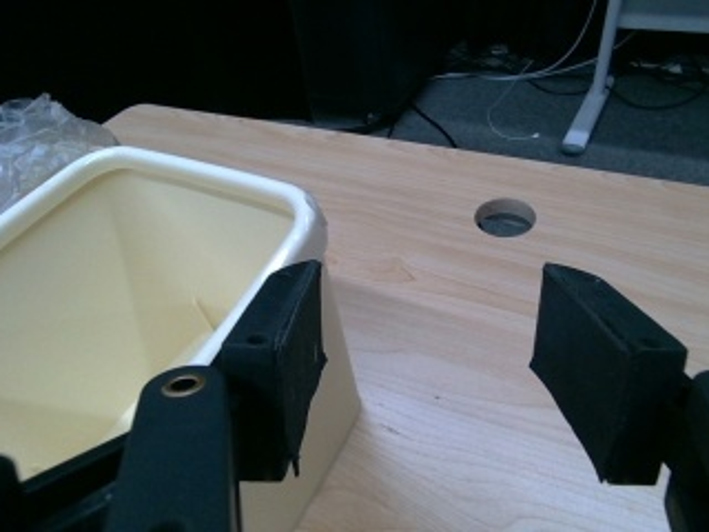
The spot at <601, 174> is farther from the camera than the spot at <91, 391> by 4 inches.
The spot at <497, 58> is farther from the camera than the bin at <111, 280> by 66 inches.
The spot at <459, 369> is farther from the camera than the spot at <397, 493> by 2 inches.
Seen from the camera, the spot at <18, 169> lies at a depth of 11 inches.
